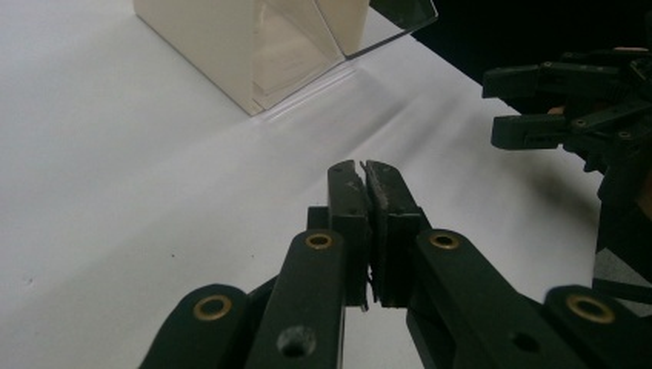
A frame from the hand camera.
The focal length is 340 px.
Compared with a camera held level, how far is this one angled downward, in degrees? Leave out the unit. 49
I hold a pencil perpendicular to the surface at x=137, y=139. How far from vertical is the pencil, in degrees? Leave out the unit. 0
